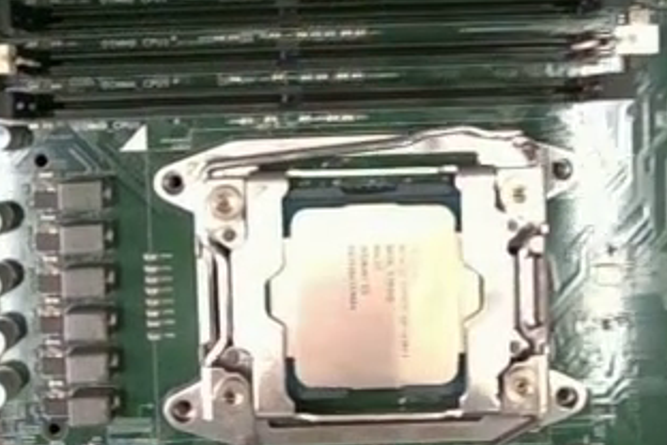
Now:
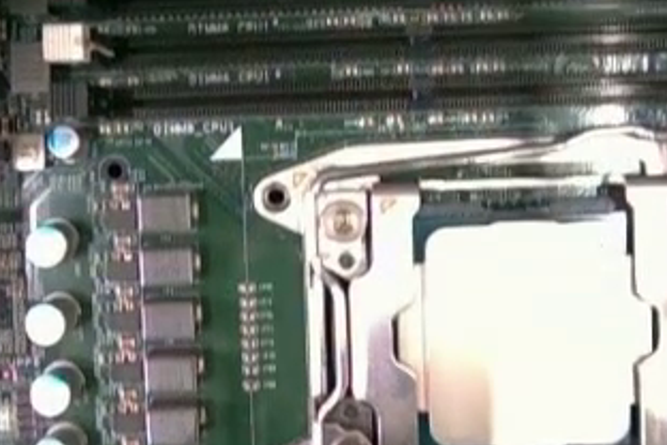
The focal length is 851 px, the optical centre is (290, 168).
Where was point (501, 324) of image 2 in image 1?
[352, 286]
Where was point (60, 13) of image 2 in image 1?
out of view
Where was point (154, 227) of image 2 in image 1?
[74, 207]
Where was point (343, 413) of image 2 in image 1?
[226, 359]
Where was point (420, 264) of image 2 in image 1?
[287, 237]
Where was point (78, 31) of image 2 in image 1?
[4, 50]
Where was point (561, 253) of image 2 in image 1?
[401, 229]
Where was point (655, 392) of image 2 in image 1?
[480, 343]
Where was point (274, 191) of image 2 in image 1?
[173, 177]
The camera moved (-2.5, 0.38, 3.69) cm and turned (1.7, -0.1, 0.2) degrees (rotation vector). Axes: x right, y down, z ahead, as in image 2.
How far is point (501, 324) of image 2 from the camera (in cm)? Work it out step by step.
Same point in image 1: (352, 286)
Lens distortion: small
Corrected for the turn = (352, 286) rotated by (-1.7, 0.1, -0.2) degrees = (354, 312)
Disparity in x = 354 - 501 = -147 px
Pixels from centre = 354 - 290 = 64 px
Depth = (focal length * move right - pixels from centre * move ahead) / disparity = (851 * (-2.5) - 64 * 3.69) / (-147) = (-2127.5 - 236.16) / (-147) = -2363.66 / (-147) = 16.1 cm
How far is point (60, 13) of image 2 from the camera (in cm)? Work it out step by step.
Same point in image 1: out of view, so can't triangulate
Depth by eye: about 15.6 cm
